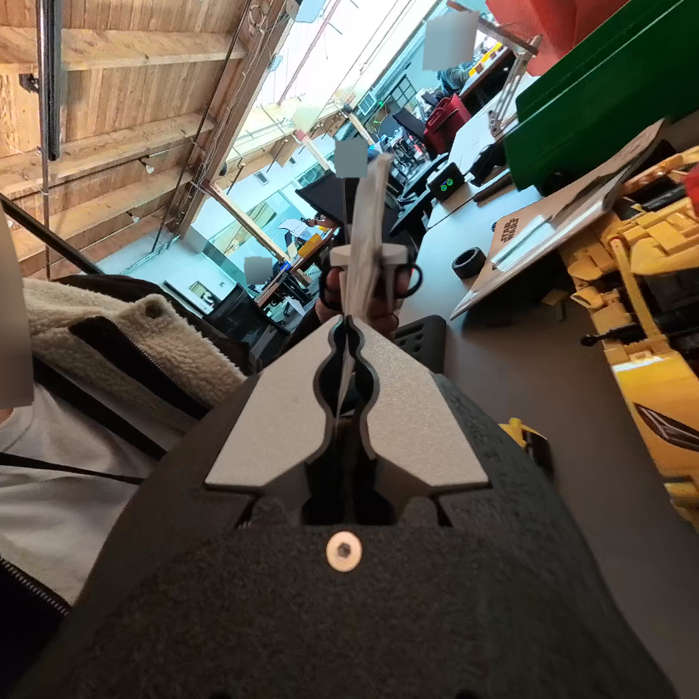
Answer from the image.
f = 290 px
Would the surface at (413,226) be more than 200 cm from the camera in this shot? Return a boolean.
False
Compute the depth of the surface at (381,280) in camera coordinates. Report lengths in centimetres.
The camera is 26.7 cm from the surface at (381,280).
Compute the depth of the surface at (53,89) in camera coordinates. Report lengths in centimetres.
Somewhere near 236.9 cm.
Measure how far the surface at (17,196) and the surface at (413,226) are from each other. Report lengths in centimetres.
Roughly 453.9 cm in a straight line.
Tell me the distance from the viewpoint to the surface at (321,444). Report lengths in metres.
Roughly 0.073 m.
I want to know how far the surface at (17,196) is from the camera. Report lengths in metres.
3.141 m or so.
